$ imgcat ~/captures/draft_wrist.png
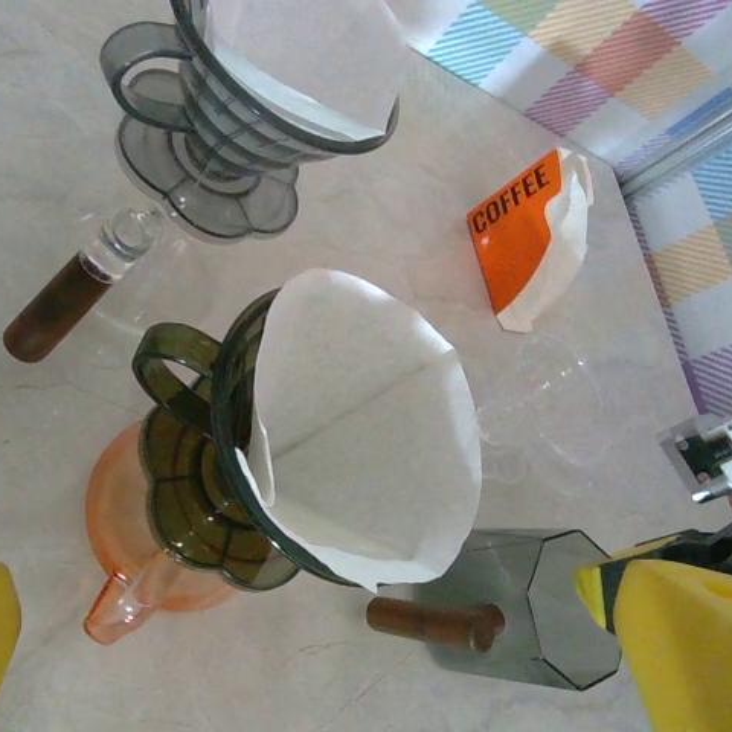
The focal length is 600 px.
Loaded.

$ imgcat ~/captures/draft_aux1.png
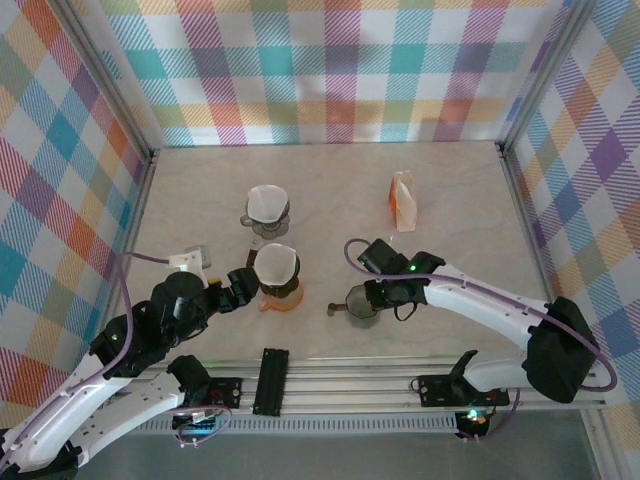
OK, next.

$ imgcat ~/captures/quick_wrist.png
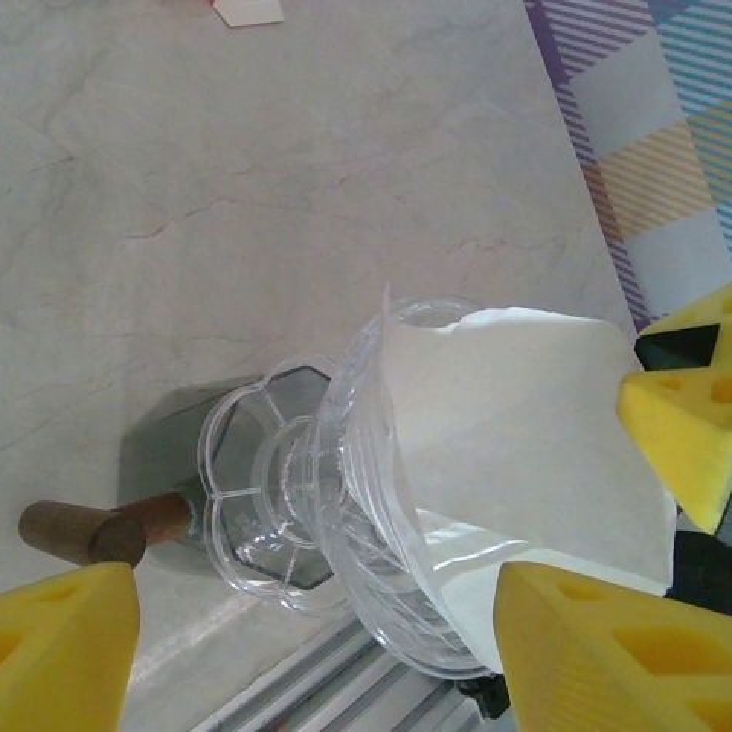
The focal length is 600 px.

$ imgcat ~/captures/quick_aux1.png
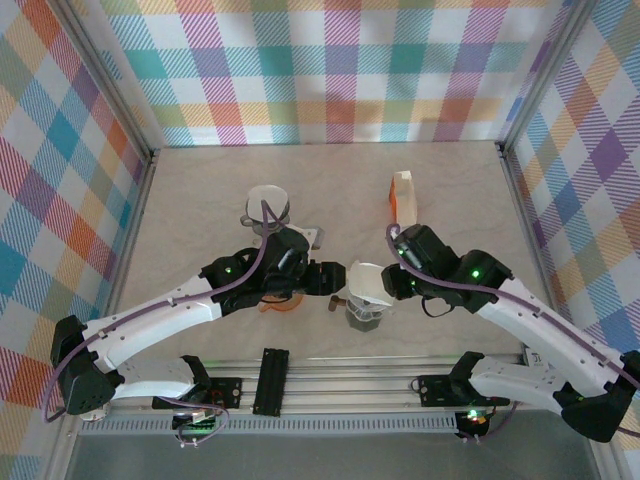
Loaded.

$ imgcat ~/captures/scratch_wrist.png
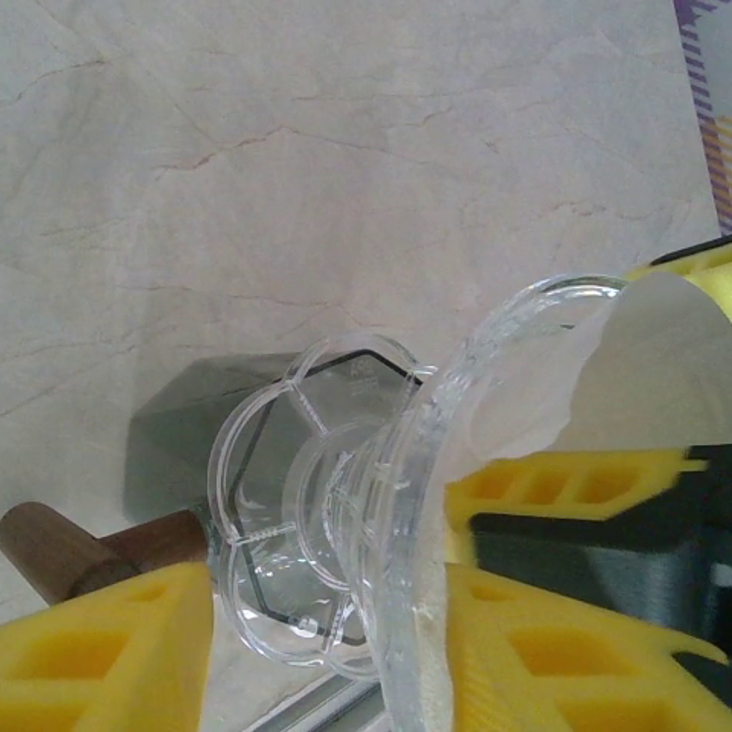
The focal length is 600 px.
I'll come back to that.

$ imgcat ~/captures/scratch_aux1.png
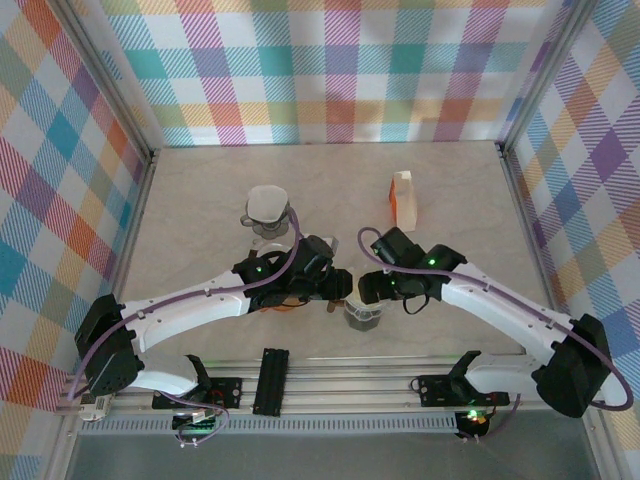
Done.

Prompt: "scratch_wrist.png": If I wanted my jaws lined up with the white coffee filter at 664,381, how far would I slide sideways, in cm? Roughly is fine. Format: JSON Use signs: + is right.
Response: {"right_cm": 7}

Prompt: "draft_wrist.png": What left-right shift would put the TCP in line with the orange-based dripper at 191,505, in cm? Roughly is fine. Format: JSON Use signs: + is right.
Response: {"right_cm": -5}

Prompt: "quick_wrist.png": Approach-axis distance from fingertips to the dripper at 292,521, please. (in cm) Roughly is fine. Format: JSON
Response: {"value_cm": 10}

